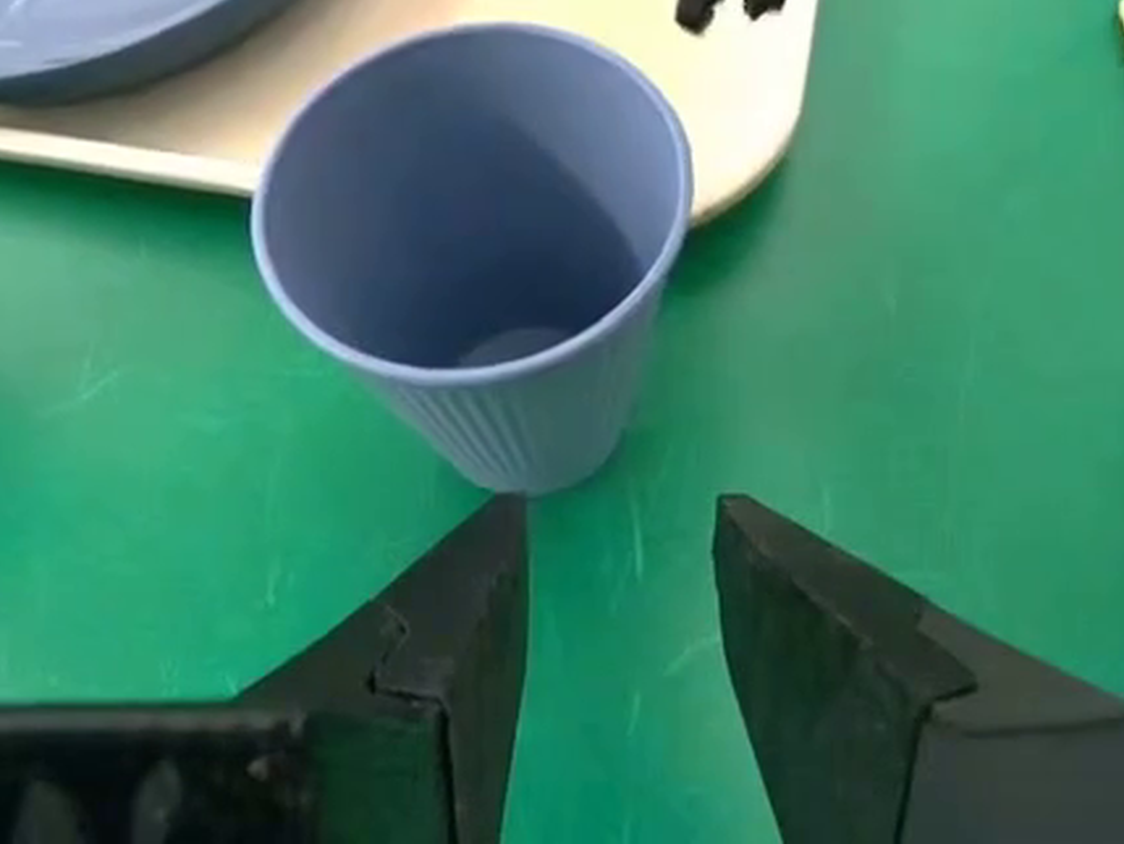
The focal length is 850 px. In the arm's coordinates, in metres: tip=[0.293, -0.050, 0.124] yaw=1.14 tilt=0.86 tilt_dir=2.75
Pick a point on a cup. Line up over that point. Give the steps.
Cup: pixel (475, 245)
Where the gripper would land: (612, 689)
Error right in the image ≈ -0.032 m
Error up in the image ≈ 0.104 m
Image right, in the arm's axes = (cos(yaw), sin(yaw)) = (cos(1.14), sin(1.14)) = (0.418, 0.909)
Image up, in the arm's axes = (-sin(yaw), cos(yaw)) = (-0.909, 0.418)
Move = error right · image right + error up · image up = -0.032 · (0.418, 0.909) + 0.104 · (-0.909, 0.418) = (-0.108, 0.014) m
Target = tip + move = (0.293, -0.050) + (-0.108, 0.014) = (0.185, -0.036) m
Length of the move = √((-0.108)² + 0.014²) = 0.109 m
Lined up before moving (within 0.02 m)? 0.109 ≥ 0.02, so no
